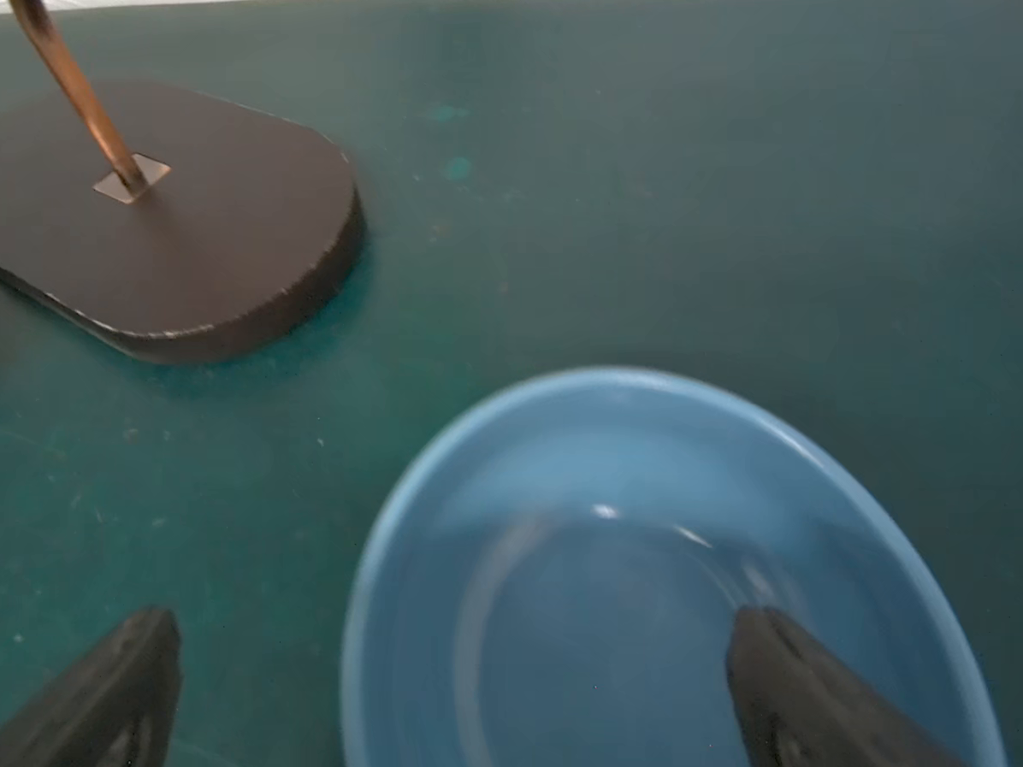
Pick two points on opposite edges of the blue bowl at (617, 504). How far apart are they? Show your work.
True size ≈ 12.8 cm
Edges: (350, 604), (948, 604)
Size in the image = 948 - 350 = 598 px
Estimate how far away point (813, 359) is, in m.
0.21
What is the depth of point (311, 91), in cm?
34.1
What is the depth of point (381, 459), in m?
0.20
